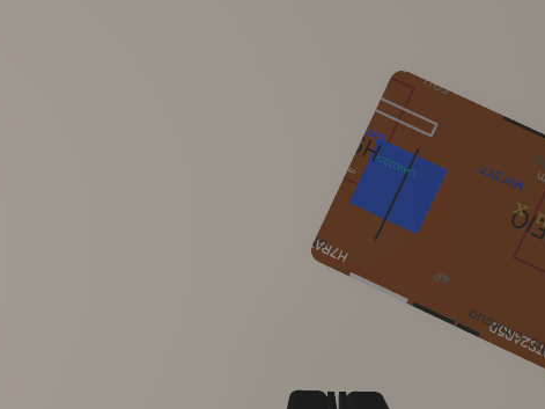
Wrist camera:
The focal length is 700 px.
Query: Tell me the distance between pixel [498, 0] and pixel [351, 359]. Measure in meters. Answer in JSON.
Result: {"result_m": 0.100}
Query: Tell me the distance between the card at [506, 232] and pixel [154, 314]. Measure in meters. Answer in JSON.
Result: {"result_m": 0.094}
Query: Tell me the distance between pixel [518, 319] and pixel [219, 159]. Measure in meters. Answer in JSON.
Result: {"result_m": 0.088}
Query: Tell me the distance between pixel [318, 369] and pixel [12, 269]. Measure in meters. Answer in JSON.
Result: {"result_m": 0.086}
